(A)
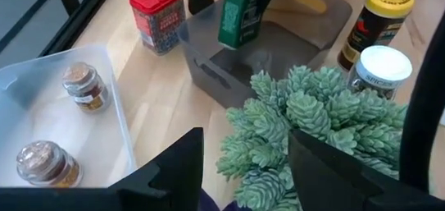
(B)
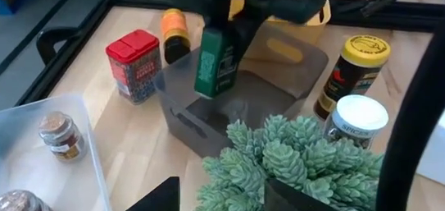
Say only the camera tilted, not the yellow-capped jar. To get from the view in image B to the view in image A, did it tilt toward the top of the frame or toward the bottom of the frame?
Toward the bottom of the frame
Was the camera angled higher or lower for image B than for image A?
Higher
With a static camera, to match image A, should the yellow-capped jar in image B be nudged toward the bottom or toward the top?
Toward the top
